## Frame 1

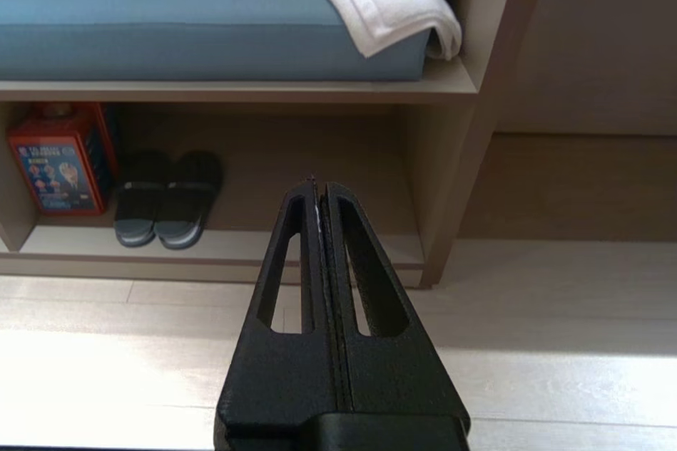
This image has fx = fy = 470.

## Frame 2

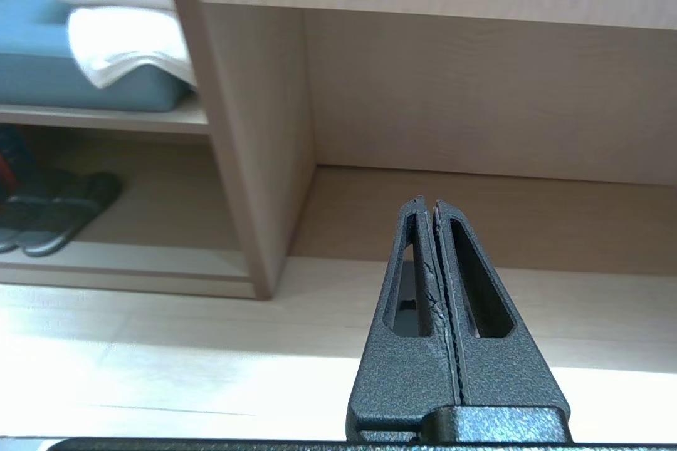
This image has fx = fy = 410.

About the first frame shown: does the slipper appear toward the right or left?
left
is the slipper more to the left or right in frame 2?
left
